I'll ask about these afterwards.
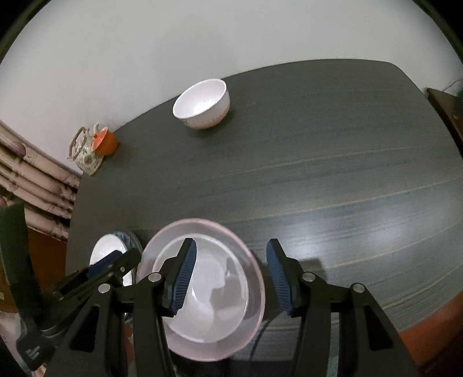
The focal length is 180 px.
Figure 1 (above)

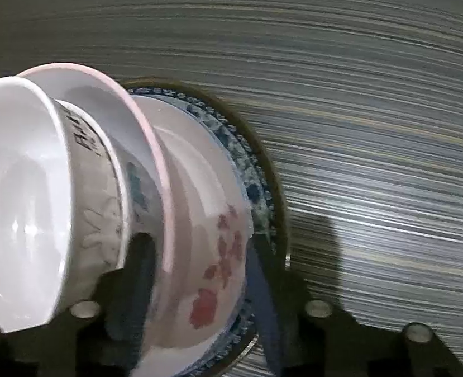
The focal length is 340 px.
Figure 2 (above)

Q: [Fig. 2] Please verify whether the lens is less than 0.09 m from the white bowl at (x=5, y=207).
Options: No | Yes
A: No
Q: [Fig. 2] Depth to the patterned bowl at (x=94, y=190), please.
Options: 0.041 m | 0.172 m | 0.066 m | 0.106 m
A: 0.106 m
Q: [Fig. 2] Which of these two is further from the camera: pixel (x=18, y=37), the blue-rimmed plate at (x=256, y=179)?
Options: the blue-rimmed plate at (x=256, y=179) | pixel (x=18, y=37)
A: pixel (x=18, y=37)
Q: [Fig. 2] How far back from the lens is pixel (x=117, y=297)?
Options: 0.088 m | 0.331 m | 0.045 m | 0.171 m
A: 0.088 m
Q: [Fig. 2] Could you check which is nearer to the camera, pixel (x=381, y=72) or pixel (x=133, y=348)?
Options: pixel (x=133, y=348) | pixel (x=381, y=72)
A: pixel (x=133, y=348)
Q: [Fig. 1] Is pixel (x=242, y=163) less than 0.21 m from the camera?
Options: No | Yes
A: No
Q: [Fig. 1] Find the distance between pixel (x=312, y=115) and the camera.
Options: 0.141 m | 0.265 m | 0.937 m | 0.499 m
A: 0.265 m
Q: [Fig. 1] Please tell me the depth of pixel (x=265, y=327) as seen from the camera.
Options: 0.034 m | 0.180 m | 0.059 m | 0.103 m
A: 0.180 m
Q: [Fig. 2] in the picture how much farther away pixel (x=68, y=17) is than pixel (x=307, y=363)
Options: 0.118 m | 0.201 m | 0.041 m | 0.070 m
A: 0.201 m
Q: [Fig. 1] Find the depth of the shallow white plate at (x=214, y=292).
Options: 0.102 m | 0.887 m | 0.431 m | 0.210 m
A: 0.210 m
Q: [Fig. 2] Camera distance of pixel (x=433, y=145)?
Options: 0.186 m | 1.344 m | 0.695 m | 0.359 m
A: 0.186 m
